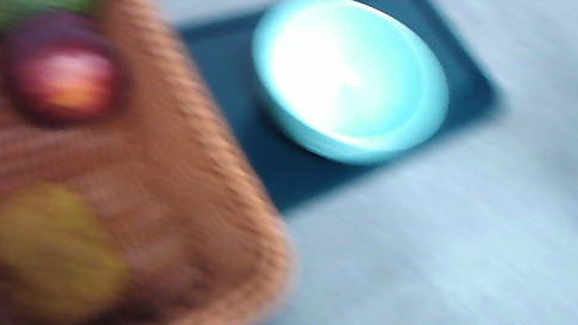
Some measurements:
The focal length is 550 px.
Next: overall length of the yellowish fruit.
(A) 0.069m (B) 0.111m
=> A
